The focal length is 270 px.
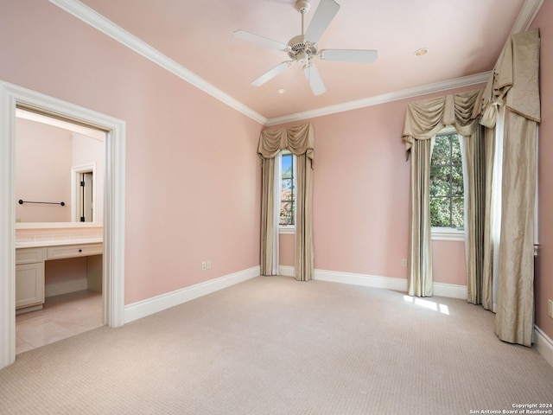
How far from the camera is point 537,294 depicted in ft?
7.10

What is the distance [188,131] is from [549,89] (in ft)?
11.4

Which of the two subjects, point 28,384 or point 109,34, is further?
point 109,34

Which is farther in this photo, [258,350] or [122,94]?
[122,94]

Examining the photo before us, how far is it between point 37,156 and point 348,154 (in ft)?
15.4

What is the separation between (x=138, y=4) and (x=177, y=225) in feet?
7.21

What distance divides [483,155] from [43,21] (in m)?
4.63

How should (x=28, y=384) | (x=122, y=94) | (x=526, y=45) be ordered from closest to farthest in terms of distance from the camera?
(x=28, y=384), (x=526, y=45), (x=122, y=94)

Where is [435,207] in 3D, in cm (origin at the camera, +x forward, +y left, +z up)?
(380, -228, -1)

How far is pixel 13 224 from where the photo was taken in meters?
1.95

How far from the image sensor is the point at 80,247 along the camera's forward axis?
3396 mm

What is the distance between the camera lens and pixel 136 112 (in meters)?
2.80

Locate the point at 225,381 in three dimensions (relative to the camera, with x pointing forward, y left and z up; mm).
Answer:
(1742, 332, -1142)

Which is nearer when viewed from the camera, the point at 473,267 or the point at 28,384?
the point at 28,384

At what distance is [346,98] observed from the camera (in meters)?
4.04

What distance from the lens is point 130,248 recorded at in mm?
2756

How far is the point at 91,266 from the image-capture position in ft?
13.1

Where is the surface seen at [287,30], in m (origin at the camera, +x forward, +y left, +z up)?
(2.56, -0.10, 1.70)

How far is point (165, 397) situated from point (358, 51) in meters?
2.80

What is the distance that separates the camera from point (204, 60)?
122 inches

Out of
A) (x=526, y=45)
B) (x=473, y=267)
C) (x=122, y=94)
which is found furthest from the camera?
(x=473, y=267)

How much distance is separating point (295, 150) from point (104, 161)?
9.19ft

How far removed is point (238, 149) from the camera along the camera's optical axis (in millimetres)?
4348
